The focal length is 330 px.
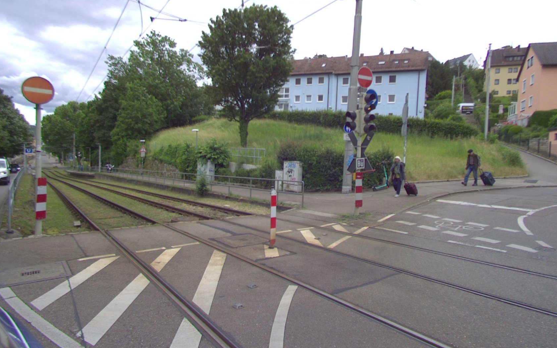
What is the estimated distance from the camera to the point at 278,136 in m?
36.0

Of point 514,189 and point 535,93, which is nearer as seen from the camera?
point 514,189

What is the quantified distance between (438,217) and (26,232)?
34.8ft

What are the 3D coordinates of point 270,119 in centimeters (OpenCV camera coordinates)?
(-116, -752, 4659)

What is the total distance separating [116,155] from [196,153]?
1178 inches

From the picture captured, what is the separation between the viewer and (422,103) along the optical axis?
1799 inches

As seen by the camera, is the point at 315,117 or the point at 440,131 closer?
the point at 440,131

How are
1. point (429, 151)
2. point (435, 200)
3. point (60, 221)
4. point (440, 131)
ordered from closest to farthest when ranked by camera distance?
point (60, 221)
point (435, 200)
point (429, 151)
point (440, 131)

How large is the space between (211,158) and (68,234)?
601 inches

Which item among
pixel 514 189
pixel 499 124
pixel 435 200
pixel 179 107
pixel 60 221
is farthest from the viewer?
pixel 179 107

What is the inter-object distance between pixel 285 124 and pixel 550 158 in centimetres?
2641

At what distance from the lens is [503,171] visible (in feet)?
62.9

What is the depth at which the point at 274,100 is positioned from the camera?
3052 centimetres

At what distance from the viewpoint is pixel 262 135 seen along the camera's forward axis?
124ft

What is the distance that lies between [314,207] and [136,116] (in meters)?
42.4

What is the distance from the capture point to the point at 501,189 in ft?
48.6

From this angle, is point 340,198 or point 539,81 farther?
point 539,81

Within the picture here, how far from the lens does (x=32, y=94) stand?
7.68 metres

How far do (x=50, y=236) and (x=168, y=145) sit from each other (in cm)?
3061

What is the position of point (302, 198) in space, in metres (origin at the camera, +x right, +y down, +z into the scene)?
(1.01, 1.01, 14.20)

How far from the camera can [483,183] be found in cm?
1629

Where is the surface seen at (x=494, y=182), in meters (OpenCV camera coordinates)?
(10.06, 0.36, 15.43)

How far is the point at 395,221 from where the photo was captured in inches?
346
